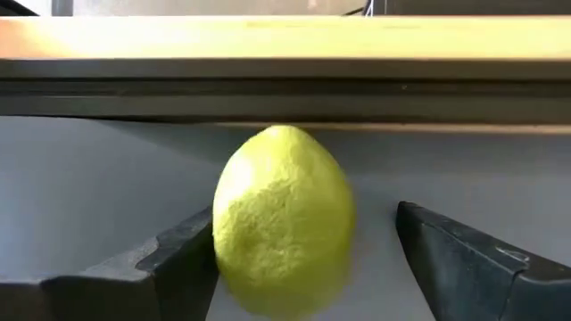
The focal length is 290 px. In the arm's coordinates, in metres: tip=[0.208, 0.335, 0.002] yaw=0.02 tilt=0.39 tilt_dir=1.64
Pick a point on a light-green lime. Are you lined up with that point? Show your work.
Light-green lime: pixel (284, 218)
Going straight down, the gripper lands at: (314, 213)
Gap right in the image ≈ -0.010 m
Gap up in the image ≈ 0.003 m
Image right, in the arm's axes = (cos(yaw), sin(yaw)) = (cos(0.02), sin(0.02)) = (1.000, 0.020)
Image up, in the arm's axes = (-sin(yaw), cos(yaw)) = (-0.020, 1.000)
Move = gap right · image right + gap up · image up = -0.010 · (1.000, 0.020) + 0.003 · (-0.020, 1.000) = (-0.010, 0.003) m
Goal = tip + move = (0.208, 0.335) + (-0.010, 0.003) = (0.198, 0.338) m
Length of the move = √((-0.010)² + 0.003²) = 0.010 m
Lined up (within 0.02 m)? 0.010 < 0.02, so yes
